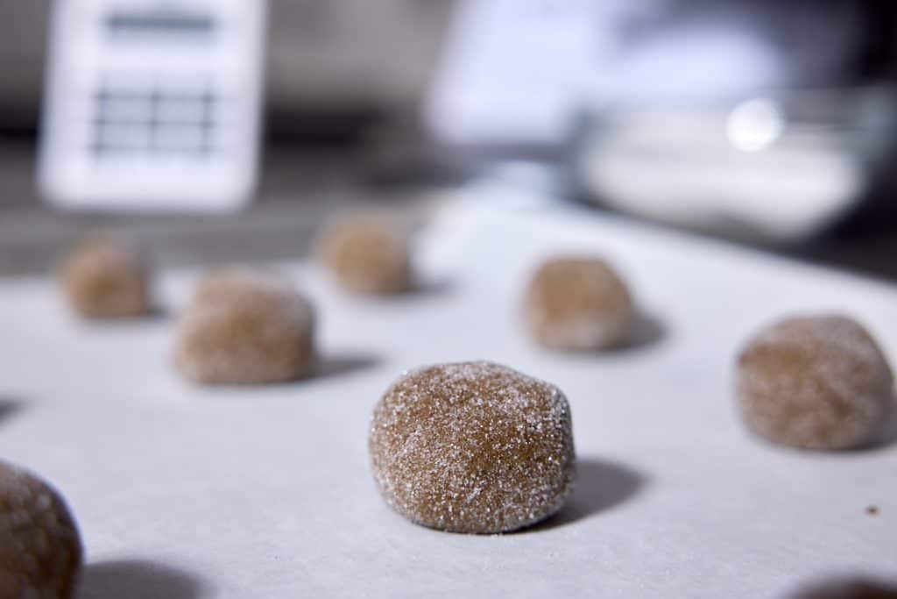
Question: If I'm looking through this camera, how far away is the blurred dough ball near <245, 331>? Round it. Answer in a sentence.
Answer: The blurred dough ball near <245, 331> appears at a camera distance of 35 cm.

Question: So how far away from us is the cookie dough ball near <472, 448> in this picture? Round it. Answer in a sentence.
Answer: From where the picture was taken, the cookie dough ball near <472, 448> is about 26 cm away.

Question: narrower than 2 cm, the cookie dough ball near <472, 448>?
Answer: No

Question: Planning a pinch grasp on the blurred dough ball near <245, 331>: how wide is it? Round it. Answer in a sentence.
Answer: Measured across, the blurred dough ball near <245, 331> comes to 3 cm.

